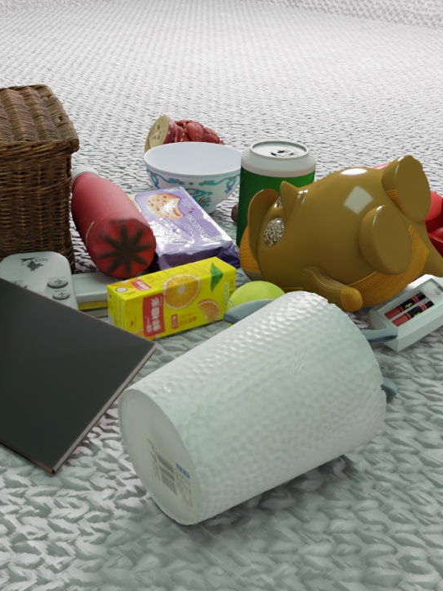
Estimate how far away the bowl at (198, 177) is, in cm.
106.4
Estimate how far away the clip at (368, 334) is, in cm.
69.4
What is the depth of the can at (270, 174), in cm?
90.3
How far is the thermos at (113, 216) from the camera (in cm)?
89.4
